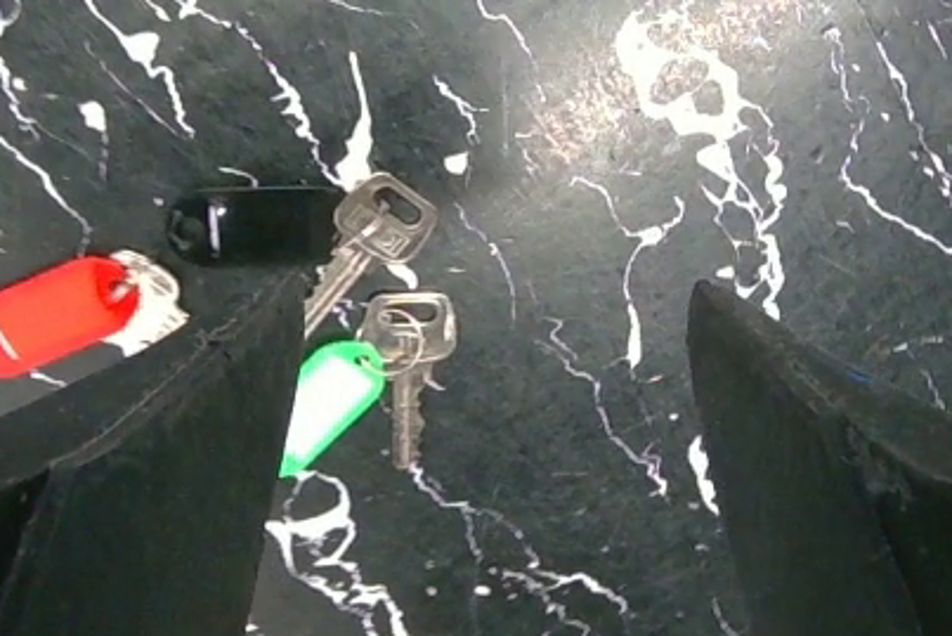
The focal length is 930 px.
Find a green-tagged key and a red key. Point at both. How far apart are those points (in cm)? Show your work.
Green-tagged key: pixel (341, 381), depth ~ 25.0 cm
Red key: pixel (74, 303), depth ~ 23.3 cm
Gap in the image plane ~ 6.9 cm
Depth gap = 25.0 - 23.3 = 1.7 cm
Total distance = sqrt(gap in the image plane**2 + depth gap**2) = sqrt(6.9**2 + 1.7**2) = 7.1 cm
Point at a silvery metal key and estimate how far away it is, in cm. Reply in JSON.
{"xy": [409, 322], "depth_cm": 25.2}
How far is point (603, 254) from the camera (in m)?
0.256
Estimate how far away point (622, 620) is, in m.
0.290
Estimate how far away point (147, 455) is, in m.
0.088
